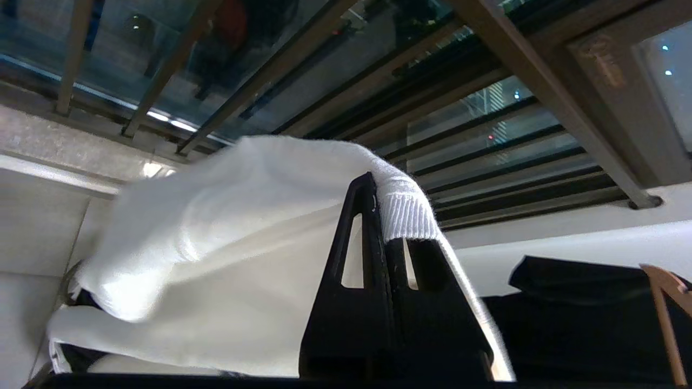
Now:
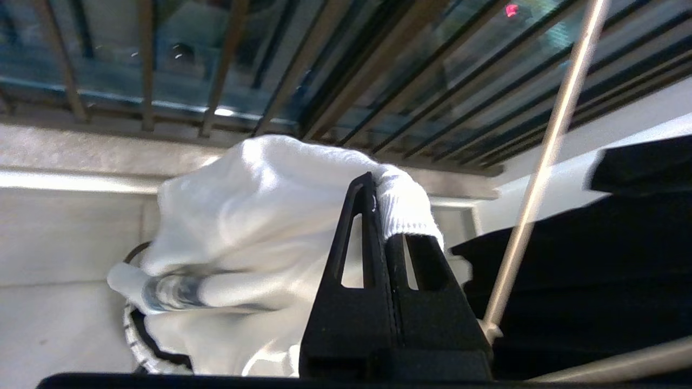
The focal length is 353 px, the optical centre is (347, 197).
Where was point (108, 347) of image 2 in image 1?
[8, 348]
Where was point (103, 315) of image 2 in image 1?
[13, 314]
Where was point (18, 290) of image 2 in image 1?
out of view
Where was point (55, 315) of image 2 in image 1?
out of view
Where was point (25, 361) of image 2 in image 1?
out of view
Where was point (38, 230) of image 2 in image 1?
out of view
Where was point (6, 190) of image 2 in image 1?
out of view
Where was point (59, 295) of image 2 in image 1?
out of view
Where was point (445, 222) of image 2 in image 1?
hidden
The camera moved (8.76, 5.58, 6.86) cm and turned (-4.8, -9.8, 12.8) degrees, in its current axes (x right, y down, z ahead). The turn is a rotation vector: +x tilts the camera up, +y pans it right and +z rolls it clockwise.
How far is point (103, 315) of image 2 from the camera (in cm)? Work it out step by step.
Same point in image 1: (13, 314)
Lens distortion: small
Without the rotation = (13, 314) rotated by (4.8, 9.8, -12.8) degrees = (144, 324)
Disparity in x = 144 - 103 = 41 px
Pixels from centre = 144 - 347 = -203 px
Depth = (focal length * move right - pixels from centre * move ahead) / disparity = (353 * 8.76 - (-203) * 6.86) / 41 = (3092.28 - (-1392.58)) / 41 = 4484.86 / 41 = 109.4 cm
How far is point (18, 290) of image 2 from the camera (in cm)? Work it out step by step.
Same point in image 1: out of view, so can't triangulate
Estimated depth ~ 96.5 cm
